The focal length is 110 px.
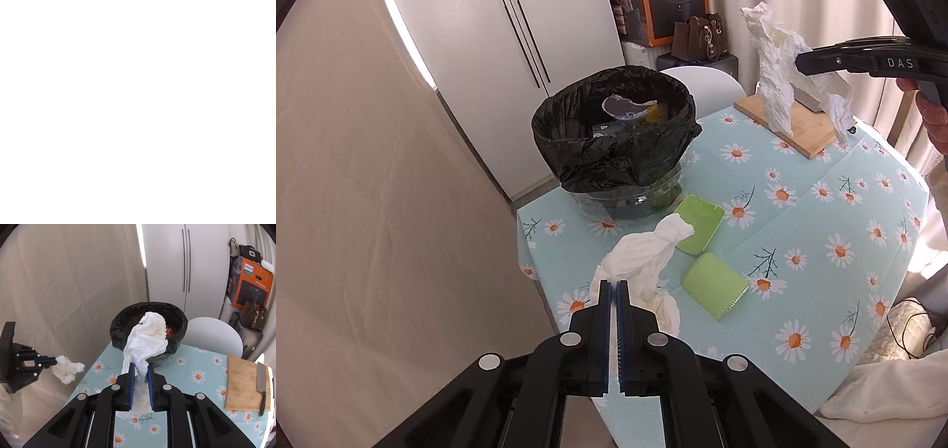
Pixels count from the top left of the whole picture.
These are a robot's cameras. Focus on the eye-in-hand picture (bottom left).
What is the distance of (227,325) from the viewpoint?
0.446 meters

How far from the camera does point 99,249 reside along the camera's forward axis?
54.1 cm

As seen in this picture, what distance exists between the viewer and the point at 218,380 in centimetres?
33.0

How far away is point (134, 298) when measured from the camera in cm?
109.3

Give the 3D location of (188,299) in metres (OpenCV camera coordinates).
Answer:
(0.630, -0.451, 1.221)

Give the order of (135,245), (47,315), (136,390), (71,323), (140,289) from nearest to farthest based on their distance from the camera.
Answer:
(136,390), (47,315), (71,323), (135,245), (140,289)

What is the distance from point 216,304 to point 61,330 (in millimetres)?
1513

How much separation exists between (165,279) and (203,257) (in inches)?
21.69

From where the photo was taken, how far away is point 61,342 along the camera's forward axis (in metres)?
0.495

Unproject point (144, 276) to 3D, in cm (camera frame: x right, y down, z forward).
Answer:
(7.7, -73.2, 121.8)

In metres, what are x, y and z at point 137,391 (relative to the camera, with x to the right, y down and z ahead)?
(0.000, 0.061, 0.113)

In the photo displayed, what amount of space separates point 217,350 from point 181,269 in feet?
3.211

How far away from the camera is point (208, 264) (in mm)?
814

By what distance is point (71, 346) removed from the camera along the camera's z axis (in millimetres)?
565

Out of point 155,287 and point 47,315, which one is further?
point 155,287

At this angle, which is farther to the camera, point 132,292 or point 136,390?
point 132,292

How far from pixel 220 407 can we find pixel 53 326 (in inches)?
31.57

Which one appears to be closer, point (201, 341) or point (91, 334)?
point (201, 341)

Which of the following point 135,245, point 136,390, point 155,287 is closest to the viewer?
point 136,390

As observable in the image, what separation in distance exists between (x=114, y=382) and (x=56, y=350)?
0.358m

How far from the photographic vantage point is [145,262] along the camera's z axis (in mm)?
1126

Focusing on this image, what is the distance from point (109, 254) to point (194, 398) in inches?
34.92

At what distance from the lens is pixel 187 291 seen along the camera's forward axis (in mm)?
1159
